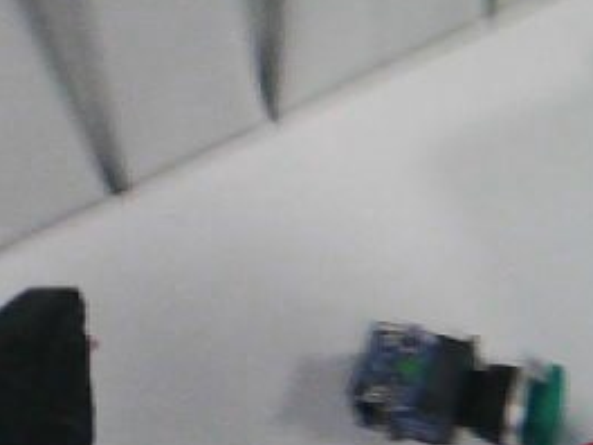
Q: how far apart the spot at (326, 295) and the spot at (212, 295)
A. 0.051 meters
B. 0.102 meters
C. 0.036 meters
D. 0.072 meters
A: A.
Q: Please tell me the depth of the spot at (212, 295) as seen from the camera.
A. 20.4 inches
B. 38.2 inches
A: A.
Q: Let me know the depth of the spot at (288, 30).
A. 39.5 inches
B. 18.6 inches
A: B.
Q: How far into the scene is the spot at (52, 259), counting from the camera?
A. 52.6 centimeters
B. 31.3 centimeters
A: A.
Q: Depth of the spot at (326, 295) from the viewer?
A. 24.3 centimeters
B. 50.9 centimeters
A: B.
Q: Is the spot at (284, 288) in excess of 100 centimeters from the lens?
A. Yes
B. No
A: B.
